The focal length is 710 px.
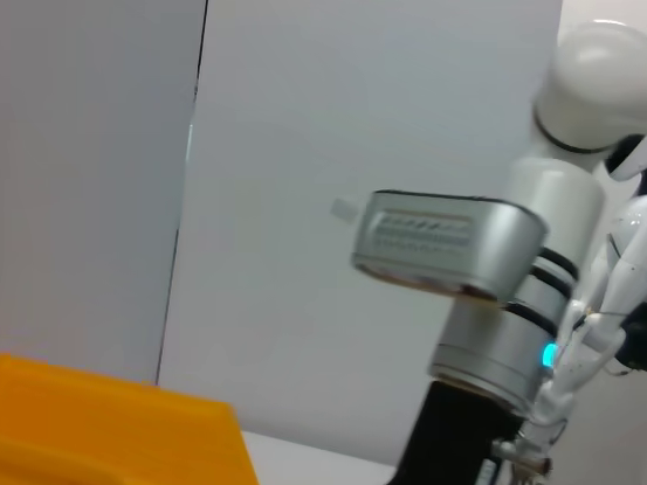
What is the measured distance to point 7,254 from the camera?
561 millimetres

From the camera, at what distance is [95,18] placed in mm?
626

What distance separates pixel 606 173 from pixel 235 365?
169.5cm

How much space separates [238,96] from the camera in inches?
32.56

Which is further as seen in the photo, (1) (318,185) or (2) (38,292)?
(1) (318,185)

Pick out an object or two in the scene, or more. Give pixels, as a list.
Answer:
- trash can [89, 455]

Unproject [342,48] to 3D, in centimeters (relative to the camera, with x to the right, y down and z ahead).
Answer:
(2.1, -22.0, 80.8)

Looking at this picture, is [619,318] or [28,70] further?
[619,318]

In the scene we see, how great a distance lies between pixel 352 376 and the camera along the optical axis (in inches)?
31.76

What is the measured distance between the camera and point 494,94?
2.566ft

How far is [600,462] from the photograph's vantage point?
2359 mm

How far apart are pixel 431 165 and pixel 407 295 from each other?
0.147 meters

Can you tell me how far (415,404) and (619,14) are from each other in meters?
2.132

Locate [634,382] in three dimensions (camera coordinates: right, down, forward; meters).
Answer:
(0.990, 0.448, 2.330)

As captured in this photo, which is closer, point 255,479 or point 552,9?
point 255,479

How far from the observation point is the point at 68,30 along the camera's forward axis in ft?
1.949

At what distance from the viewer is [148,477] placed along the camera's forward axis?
1.536 ft

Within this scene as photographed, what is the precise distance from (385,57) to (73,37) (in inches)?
13.64
